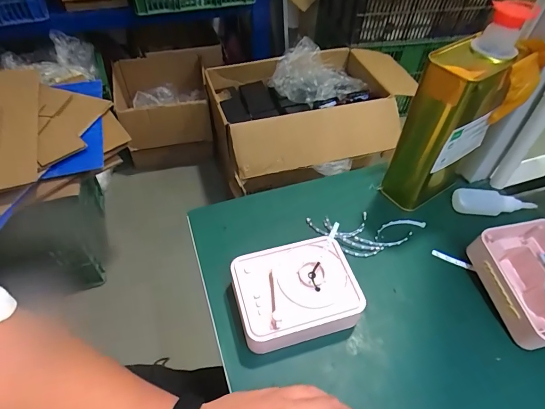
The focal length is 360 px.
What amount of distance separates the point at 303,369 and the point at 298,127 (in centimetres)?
92.0

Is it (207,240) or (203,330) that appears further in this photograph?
(203,330)

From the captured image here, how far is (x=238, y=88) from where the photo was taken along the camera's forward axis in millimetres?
1483

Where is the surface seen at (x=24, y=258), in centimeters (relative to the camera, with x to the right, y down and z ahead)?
(-69.2, 15.1, 100.2)

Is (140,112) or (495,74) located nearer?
(495,74)

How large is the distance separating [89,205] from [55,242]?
31.7cm

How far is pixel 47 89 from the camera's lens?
1.090m

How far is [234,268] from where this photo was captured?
391 millimetres

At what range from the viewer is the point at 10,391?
33.8 cm

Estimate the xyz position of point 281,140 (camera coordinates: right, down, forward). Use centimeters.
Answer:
(3.0, -21.2, 118.4)

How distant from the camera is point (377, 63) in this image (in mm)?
1538

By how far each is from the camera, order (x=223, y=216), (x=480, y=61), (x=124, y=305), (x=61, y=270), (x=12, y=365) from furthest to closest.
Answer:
(x=124, y=305)
(x=61, y=270)
(x=223, y=216)
(x=480, y=61)
(x=12, y=365)

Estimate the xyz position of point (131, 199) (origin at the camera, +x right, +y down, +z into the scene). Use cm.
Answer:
(-61.3, -2.4, 155.8)

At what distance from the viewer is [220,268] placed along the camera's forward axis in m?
0.440

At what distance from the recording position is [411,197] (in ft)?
1.578

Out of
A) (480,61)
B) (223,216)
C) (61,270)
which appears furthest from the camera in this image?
(61,270)

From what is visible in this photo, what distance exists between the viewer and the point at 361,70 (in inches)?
59.28

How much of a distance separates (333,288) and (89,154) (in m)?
0.780

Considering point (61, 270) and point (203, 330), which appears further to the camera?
point (203, 330)

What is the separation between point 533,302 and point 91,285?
1185mm

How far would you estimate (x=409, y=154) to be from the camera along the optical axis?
1.574 feet

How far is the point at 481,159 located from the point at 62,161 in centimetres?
90.1

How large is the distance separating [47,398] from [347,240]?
355 millimetres
